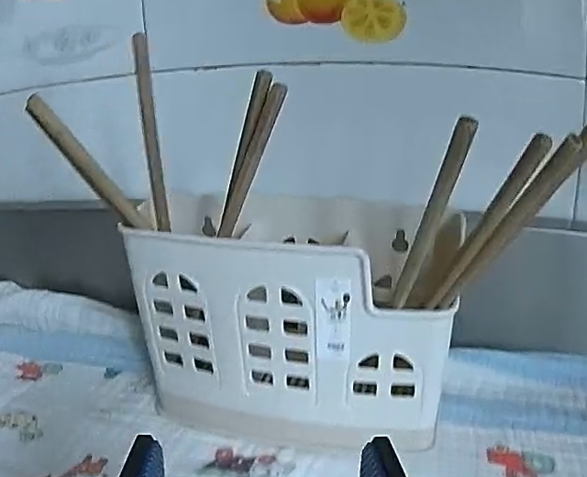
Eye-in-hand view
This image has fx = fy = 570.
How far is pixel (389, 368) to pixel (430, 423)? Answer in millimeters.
52 millimeters
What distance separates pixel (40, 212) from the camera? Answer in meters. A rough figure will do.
0.48 meters
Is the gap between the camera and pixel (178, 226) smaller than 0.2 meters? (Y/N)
N
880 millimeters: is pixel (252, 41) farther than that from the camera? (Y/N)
N
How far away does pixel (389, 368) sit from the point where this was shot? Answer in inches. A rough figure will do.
12 inches
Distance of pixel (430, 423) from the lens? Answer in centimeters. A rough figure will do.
33 centimeters
